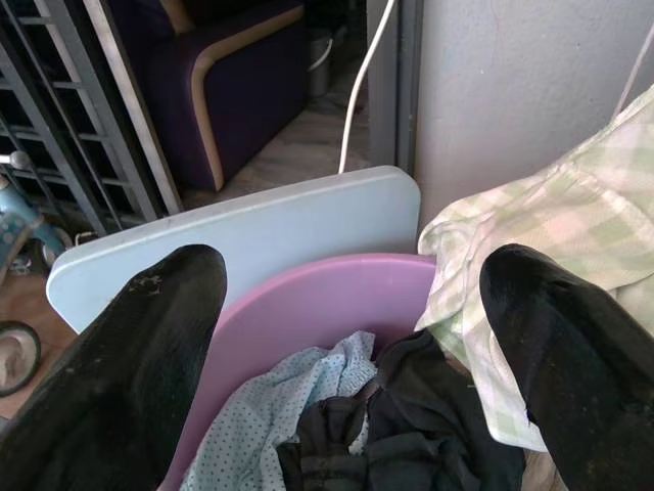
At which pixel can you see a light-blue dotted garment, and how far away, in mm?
(281, 425), 360 mm

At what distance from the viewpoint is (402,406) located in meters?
0.33

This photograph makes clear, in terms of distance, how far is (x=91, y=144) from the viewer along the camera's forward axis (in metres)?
1.06

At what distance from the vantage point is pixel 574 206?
228mm

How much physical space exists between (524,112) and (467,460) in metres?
0.61

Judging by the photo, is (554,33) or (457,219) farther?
(554,33)

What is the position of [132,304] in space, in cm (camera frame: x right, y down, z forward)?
(-3.3, 0.9, 6.7)

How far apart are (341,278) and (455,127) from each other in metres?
0.47

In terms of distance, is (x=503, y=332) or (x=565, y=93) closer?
(x=503, y=332)

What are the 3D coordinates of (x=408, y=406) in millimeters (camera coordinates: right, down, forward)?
(61, 127, 326)

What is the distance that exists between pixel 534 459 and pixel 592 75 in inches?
23.77

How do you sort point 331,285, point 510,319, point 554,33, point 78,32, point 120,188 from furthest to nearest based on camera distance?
point 120,188, point 78,32, point 554,33, point 331,285, point 510,319

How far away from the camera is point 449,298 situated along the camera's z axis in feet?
1.00

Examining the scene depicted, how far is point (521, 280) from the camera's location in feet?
0.28

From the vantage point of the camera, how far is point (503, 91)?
27.04 inches

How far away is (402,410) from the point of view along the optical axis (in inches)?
12.85

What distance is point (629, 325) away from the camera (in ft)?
0.21

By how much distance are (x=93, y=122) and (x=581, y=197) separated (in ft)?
3.67
